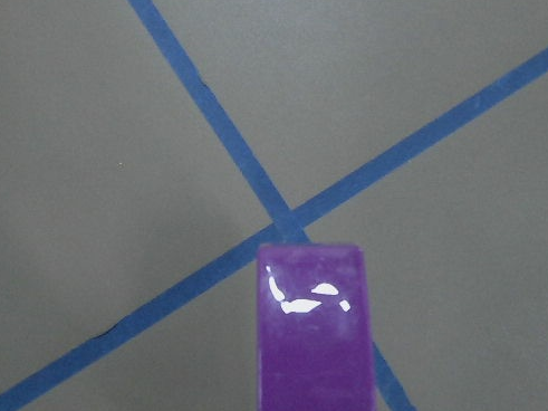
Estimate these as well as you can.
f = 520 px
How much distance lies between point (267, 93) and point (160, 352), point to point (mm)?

Straight line: 130 millimeters.

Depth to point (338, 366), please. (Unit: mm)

It's about 142 millimeters away.

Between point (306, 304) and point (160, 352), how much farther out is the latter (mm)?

It's 89 millimeters farther away.

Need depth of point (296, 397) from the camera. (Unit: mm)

Roughly 141 millimeters.

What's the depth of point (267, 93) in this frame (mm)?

The camera is 250 millimeters from point (267, 93).

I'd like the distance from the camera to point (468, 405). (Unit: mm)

I'd estimate 229 millimeters.

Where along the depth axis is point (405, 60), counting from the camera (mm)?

Somewhere near 251 millimeters.

